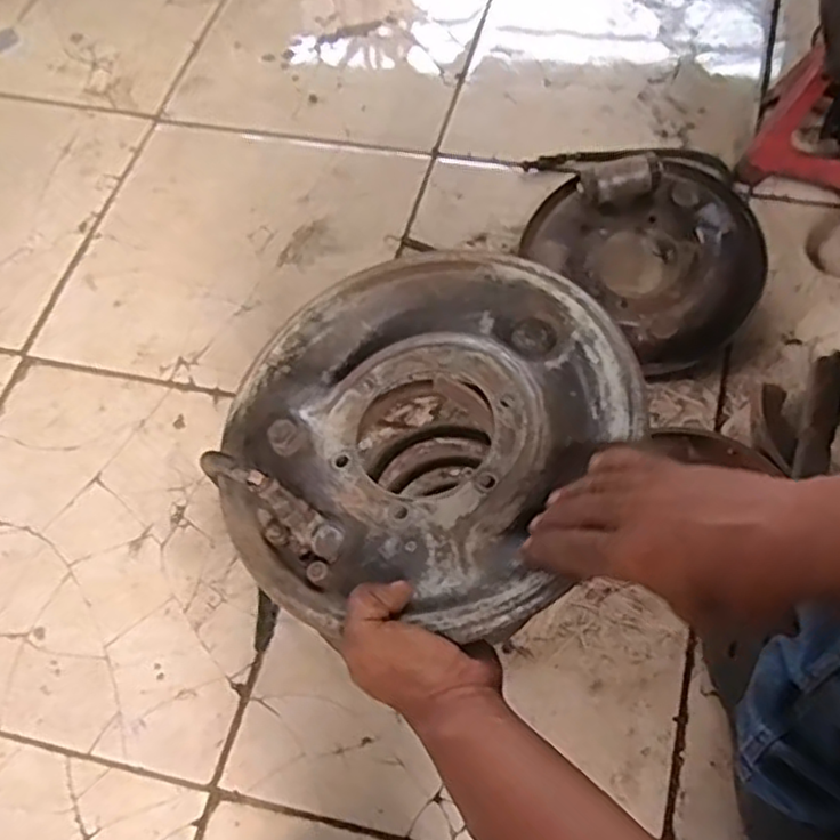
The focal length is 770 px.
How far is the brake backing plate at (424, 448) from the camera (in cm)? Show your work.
Endpoints: (223, 434), (646, 434)
True size ≈ 27.1 cm
Apparent size = 646 − 223 = 423 px
Distance from the camera = focal length × true size / apparent size = 770 × 27.1 / 423 = 49.3 cm
